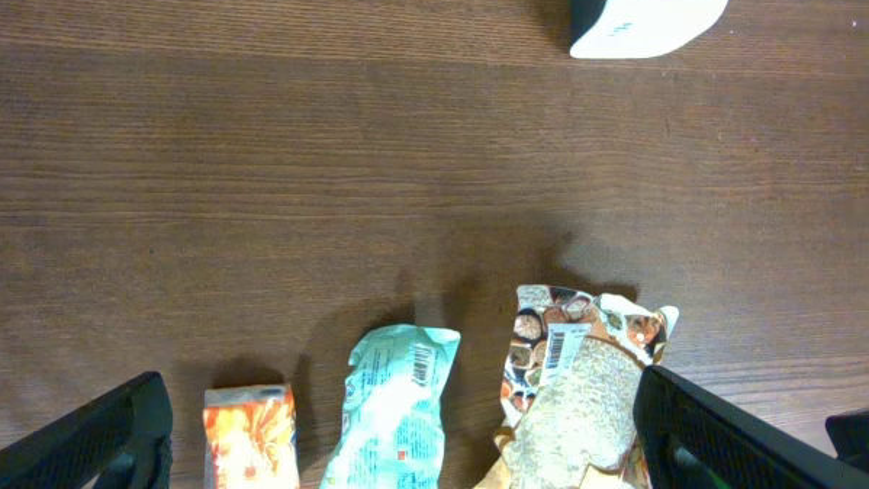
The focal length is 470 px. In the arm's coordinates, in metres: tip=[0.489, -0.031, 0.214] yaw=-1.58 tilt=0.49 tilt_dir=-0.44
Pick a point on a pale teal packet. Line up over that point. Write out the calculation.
Pale teal packet: at (390, 446)
Going straight down, the gripper lands at: (330, 275)
Error right in the picture ≈ 0.035 m
Error up in the picture ≈ -0.102 m
Picture right, in the arm's axes = (cos(yaw), sin(yaw)) = (cos(-1.58), sin(-1.58)) = (-0.009, -1.000)
Picture up, in the arm's axes = (-sin(yaw), cos(yaw)) = (1.000, -0.009)
Move = error right * picture right + error up * picture up = 0.035 * (-0.009, -1.000) + (-0.102) * (1.000, -0.009) = (-0.102, -0.034) m
Target = tip + move = (0.489, -0.031) + (-0.102, -0.034) = (0.387, -0.065) m
Distance to move = sqrt((-0.102)^2 + (-0.034)^2) = 0.108 m
Lined up before moving (within 0.02 m)? 0.108 >= 0.02, so no
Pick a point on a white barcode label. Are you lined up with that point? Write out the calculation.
White barcode label: at (567, 334)
Going straight down, the gripper lands at: (330, 275)
Error right in the picture ≈ 0.150 m
Error up in the picture ≈ -0.036 m
Picture right, in the arm's axes = (cos(yaw), sin(yaw)) = (cos(-1.58), sin(-1.58)) = (-0.009, -1.000)
Picture up, in the arm's axes = (-sin(yaw), cos(yaw)) = (1.000, -0.009)
Move = error right * picture right + error up * picture up = 0.150 * (-0.009, -1.000) + (-0.036) * (1.000, -0.009) = (-0.037, -0.150) m
Target = tip + move = (0.489, -0.031) + (-0.037, -0.150) = (0.452, -0.181) m
Distance to move = sqrt((-0.037)^2 + (-0.150)^2) = 0.154 m
Lined up (within 0.02 m)? 0.154 >= 0.02, so no
